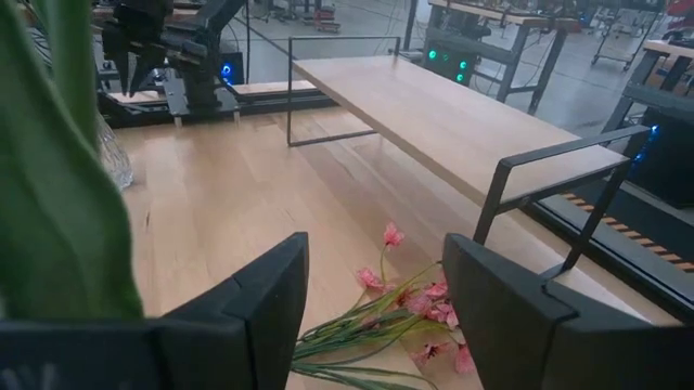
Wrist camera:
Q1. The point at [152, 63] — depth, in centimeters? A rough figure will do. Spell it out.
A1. Fifty-one centimetres.

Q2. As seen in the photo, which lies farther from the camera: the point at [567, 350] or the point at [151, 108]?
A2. The point at [151, 108].

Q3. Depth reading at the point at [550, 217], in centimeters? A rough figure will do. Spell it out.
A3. Forty-nine centimetres.

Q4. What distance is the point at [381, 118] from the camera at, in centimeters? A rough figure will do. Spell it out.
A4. Thirty-eight centimetres.

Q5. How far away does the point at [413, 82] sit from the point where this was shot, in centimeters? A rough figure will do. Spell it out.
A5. Fifty-one centimetres.

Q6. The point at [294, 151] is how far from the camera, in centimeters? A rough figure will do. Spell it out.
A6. Sixty-one centimetres.

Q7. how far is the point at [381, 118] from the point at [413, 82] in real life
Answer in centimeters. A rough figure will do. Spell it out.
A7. Sixteen centimetres.

